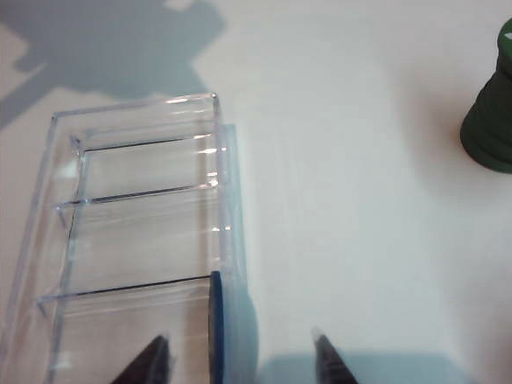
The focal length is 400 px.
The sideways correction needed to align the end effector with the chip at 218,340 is 0.01 metres to the left.
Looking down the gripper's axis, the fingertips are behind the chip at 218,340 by 0.02 metres.
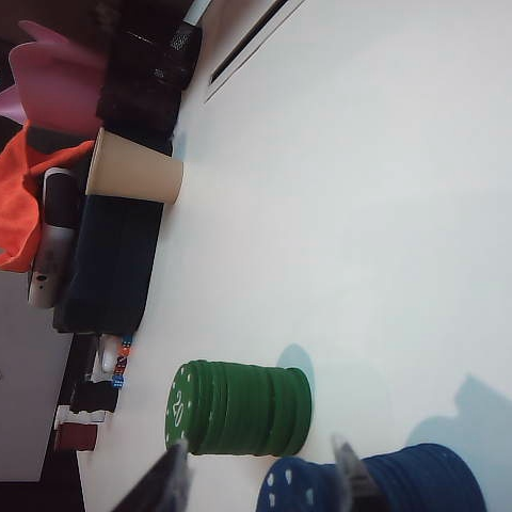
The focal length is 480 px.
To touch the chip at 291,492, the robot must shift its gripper 0.01 metres to the right, 0.03 metres down and 0.01 metres forward.
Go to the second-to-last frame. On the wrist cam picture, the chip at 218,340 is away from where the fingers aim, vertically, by 0.03 metres down.
